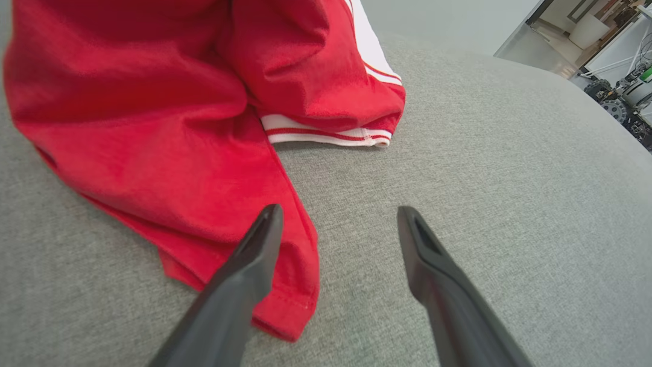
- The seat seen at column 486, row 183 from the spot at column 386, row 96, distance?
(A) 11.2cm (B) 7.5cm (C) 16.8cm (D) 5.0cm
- (A) 11.2cm
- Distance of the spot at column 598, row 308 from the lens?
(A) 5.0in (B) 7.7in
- (B) 7.7in
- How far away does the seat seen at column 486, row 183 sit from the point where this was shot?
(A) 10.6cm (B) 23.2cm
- (B) 23.2cm
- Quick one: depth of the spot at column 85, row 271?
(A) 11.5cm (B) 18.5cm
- (A) 11.5cm
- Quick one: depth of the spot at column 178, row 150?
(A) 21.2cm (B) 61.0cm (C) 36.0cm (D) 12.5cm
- (D) 12.5cm
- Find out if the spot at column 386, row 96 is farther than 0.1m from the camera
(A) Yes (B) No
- (A) Yes
